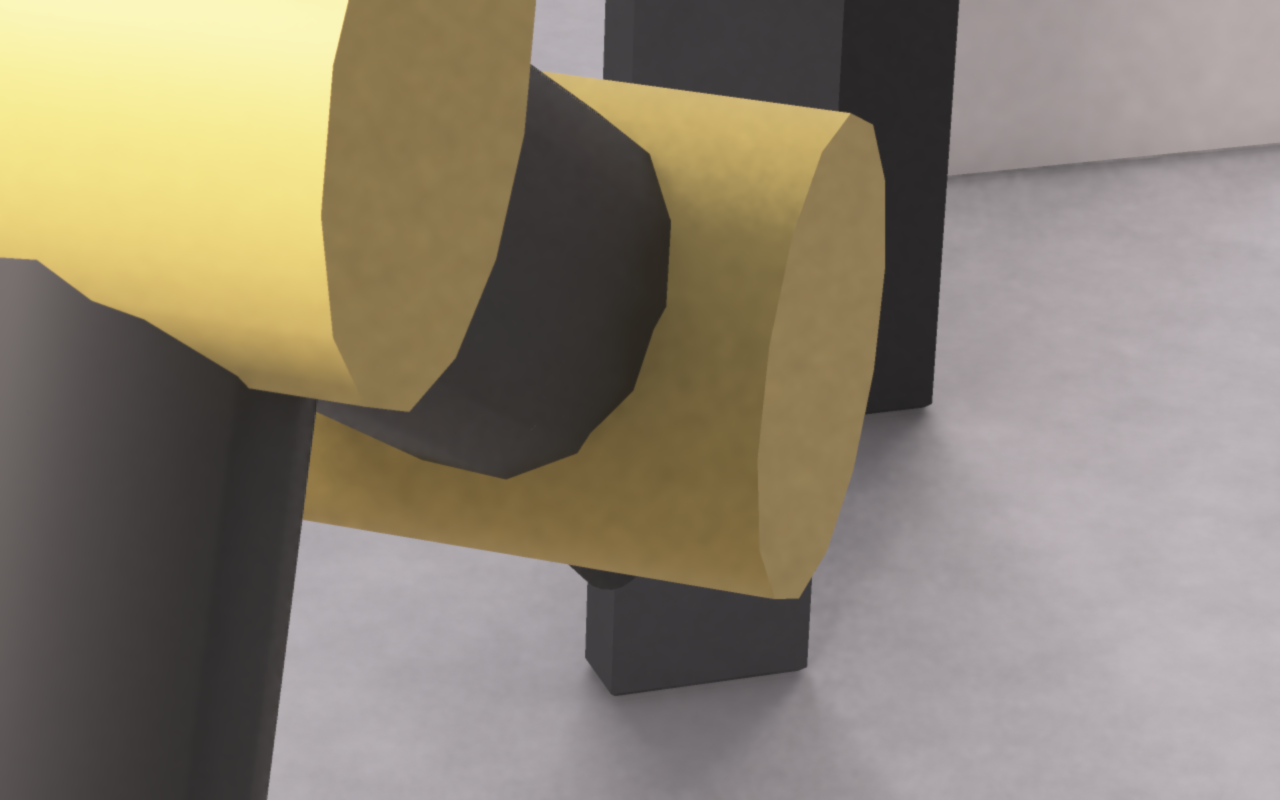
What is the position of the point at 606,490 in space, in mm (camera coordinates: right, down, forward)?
(-7, 19, 897)

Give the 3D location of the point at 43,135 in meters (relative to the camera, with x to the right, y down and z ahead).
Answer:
(-0.098, -0.044, 0.688)

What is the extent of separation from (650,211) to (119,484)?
0.198 meters

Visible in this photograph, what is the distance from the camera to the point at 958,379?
3042 mm

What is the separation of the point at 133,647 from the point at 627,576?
0.386 m

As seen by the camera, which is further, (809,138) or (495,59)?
(809,138)

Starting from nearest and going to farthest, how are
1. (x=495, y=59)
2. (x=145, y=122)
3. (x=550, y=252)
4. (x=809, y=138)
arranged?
(x=145, y=122) < (x=495, y=59) < (x=550, y=252) < (x=809, y=138)

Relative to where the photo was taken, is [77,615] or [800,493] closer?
[77,615]

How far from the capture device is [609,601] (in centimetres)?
256.0

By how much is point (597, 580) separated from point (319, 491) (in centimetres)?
16.6

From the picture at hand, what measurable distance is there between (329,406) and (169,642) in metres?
0.130

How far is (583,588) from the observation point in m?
2.716

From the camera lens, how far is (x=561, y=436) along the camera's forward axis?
88.1 cm

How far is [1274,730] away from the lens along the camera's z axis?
2.572 m

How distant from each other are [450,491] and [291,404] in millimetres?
183

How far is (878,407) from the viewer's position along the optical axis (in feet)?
9.766

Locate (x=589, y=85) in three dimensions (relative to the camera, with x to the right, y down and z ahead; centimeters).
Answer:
(-1.1, -7.0, 92.6)

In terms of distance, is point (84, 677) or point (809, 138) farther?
point (809, 138)

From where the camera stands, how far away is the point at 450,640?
264.4 centimetres

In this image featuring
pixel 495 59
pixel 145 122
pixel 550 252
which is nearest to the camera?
pixel 145 122

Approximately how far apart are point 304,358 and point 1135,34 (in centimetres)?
276.3

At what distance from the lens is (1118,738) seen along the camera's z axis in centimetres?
255.6

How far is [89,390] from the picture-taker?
0.704 m
